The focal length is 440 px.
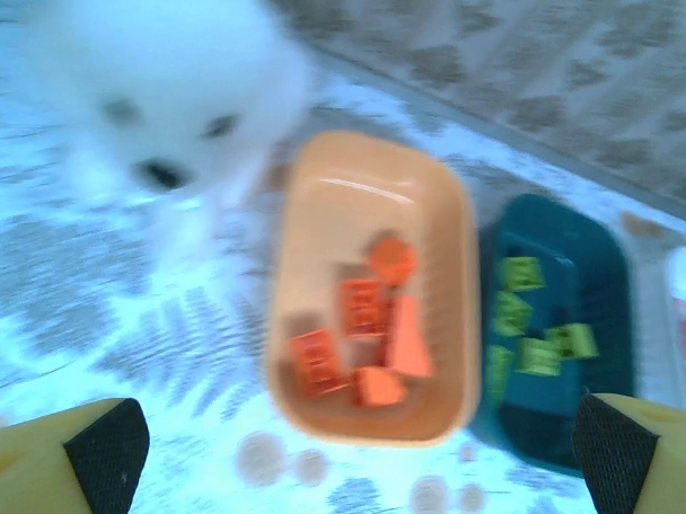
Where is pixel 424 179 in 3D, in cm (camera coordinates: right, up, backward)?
(7.6, 7.2, -40.8)

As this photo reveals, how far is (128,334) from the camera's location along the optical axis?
0.33 m

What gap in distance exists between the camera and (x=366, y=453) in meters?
0.36

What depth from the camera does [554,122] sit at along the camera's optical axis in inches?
21.00

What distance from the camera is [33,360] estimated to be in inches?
11.91

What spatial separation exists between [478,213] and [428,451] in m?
0.25

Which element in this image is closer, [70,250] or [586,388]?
[70,250]

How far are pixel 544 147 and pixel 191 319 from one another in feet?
1.57

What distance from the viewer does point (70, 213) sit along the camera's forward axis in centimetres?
34.0

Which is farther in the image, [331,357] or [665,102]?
[665,102]

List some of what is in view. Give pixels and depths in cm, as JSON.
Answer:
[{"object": "plush dog", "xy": [155, 87], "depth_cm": 19.5}]

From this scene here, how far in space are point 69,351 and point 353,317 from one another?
0.690ft

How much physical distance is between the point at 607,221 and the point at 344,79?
37.0 cm

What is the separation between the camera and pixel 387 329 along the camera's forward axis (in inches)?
14.46

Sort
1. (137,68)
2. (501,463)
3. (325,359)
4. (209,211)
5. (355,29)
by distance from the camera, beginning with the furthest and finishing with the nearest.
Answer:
(355,29)
(501,463)
(325,359)
(209,211)
(137,68)

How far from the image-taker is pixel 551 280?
0.48 meters

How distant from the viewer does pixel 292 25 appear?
474 millimetres

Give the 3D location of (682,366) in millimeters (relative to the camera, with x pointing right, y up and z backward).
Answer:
(337, -109, -426)
